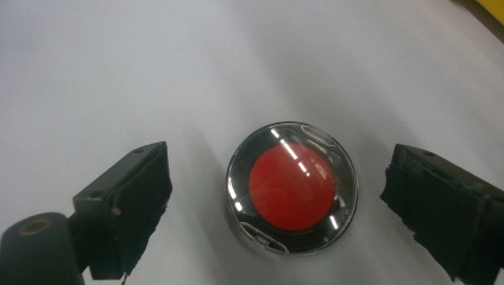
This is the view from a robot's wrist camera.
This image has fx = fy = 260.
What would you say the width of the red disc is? 4.0 cm
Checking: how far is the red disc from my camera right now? 12.0 cm
